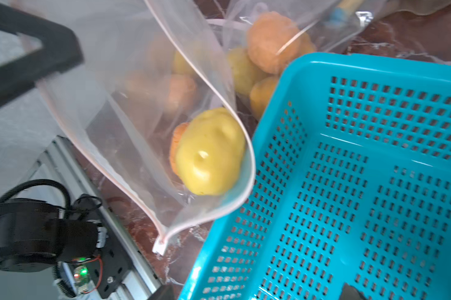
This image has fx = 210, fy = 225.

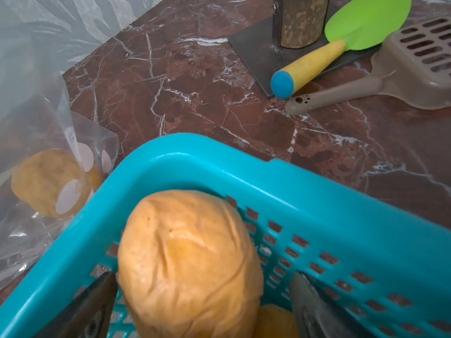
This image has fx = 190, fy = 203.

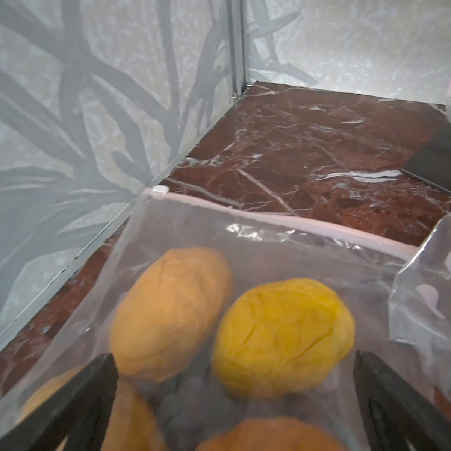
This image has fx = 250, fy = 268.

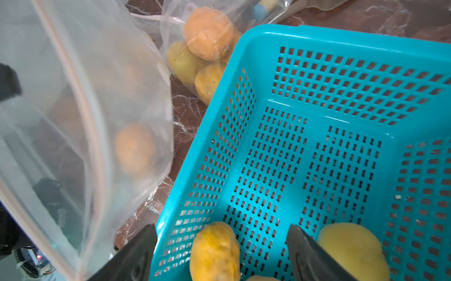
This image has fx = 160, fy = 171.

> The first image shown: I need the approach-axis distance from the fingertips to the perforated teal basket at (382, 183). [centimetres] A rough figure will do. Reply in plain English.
That'd be 17 centimetres.
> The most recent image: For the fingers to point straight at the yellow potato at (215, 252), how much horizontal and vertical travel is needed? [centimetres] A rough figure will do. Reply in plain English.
1 centimetre left and 10 centimetres down, then it's aligned.
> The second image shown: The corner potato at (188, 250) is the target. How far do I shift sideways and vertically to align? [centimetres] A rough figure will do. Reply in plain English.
Translate 1 centimetre left and 3 centimetres up.
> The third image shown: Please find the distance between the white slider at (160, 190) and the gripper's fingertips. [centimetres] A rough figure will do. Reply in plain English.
20 centimetres from the fingertips.
